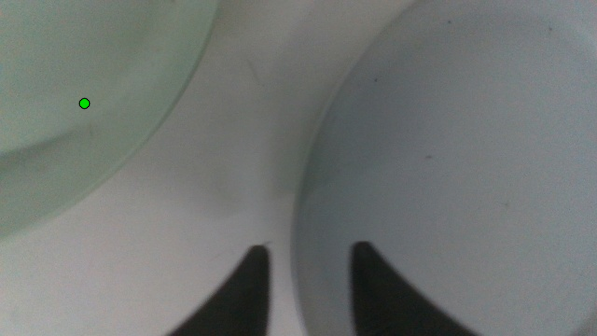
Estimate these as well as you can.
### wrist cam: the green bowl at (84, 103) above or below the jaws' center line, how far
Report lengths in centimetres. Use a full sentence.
The up/down move of the end effector in its own frame that lines it up with the green bowl at (84, 103) is 4.2 centimetres up.

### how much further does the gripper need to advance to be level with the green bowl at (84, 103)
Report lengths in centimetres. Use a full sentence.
In the pointing direction, the distance still to close between the jaws and the green bowl at (84, 103) is 2.6 centimetres.

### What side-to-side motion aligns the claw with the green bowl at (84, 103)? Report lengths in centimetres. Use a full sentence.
The sideways correction needed to align the end effector with the green bowl at (84, 103) is 6.9 centimetres to the left.

